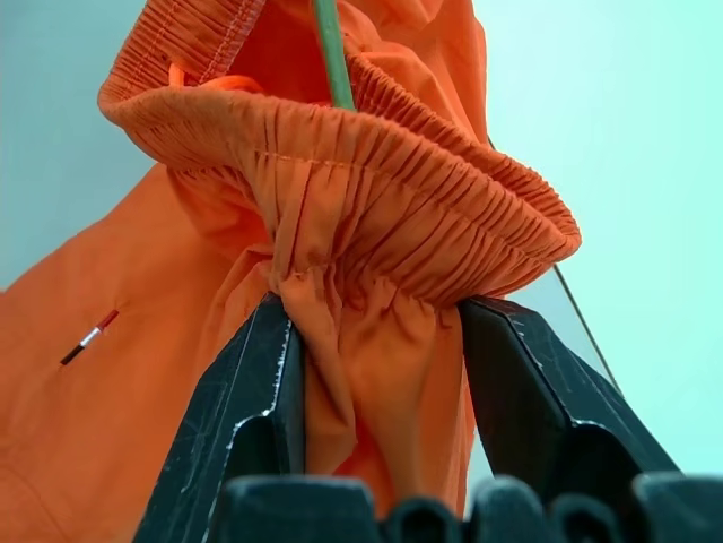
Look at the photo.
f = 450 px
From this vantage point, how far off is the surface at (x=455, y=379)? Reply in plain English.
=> Estimated at 3.7 inches.
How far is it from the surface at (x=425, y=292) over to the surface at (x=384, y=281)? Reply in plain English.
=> Straight line: 0.3 inches.
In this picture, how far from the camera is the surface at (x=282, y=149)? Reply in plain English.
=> Close to 2.7 inches.
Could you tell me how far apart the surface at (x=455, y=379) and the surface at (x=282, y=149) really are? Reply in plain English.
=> It comes to 2.3 inches.
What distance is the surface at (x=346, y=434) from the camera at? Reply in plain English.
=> Looks like 3.3 inches.
